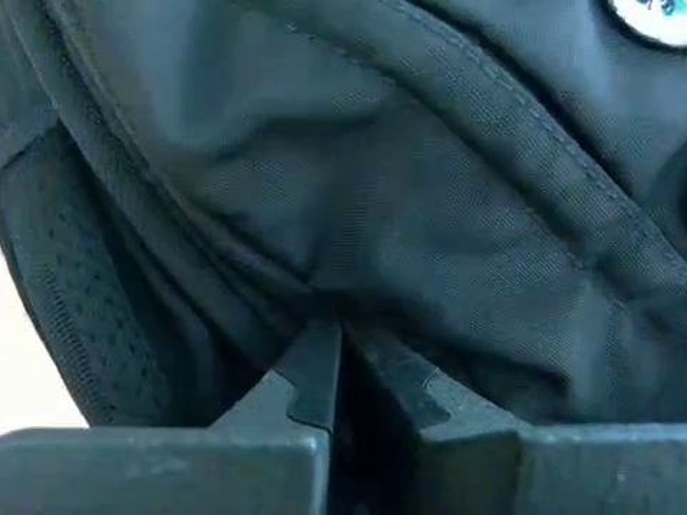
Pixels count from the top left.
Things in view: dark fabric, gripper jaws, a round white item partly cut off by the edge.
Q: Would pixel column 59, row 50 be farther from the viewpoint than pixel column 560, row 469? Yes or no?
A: yes
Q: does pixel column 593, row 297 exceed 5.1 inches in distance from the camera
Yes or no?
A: no
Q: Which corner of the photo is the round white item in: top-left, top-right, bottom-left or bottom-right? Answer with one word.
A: Top-right
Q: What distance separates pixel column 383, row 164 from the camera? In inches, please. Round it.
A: Its depth is about 4 inches.
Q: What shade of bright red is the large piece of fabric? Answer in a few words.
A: It's not red; it's dark, nearly black.
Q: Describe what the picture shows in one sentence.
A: A close-up of dark, stitched fabric that looks like part of a bag, with the gripper's jaws at the bottom and part of a round white item in the top right corner.
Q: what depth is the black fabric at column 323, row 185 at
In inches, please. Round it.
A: About 4 inches from the camera.
